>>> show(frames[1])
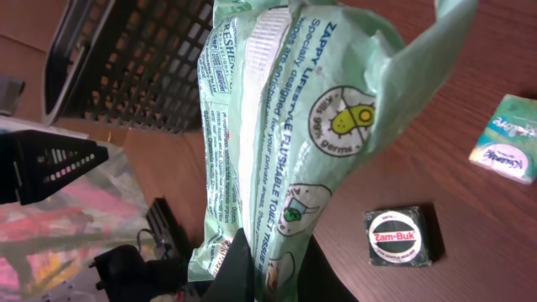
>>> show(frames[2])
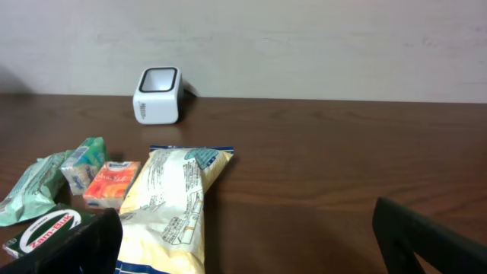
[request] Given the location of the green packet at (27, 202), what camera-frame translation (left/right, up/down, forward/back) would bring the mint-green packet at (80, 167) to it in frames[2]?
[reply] 44mm to the left, then 38mm down, then 29mm back
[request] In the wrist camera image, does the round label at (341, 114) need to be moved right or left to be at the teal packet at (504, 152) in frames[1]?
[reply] right
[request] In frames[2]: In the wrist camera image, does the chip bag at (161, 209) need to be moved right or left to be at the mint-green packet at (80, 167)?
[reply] left
